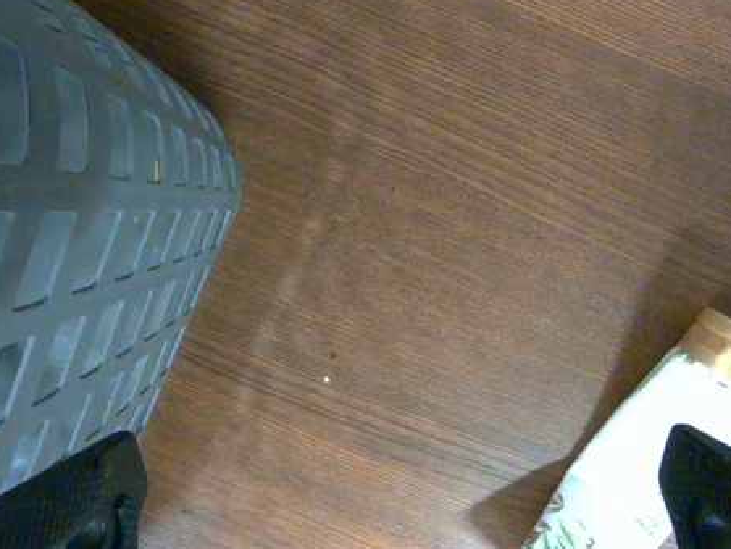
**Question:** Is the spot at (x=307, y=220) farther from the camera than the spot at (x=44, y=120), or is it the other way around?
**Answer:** the spot at (x=307, y=220)

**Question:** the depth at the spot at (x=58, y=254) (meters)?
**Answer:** 0.139 m

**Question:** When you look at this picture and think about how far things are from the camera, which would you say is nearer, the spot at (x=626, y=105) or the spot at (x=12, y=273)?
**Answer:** the spot at (x=12, y=273)

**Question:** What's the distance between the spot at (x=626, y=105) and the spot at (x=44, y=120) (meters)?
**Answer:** 0.280 m

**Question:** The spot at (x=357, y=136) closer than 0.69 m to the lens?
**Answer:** yes

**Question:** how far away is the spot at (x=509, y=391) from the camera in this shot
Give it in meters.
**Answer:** 0.311 m

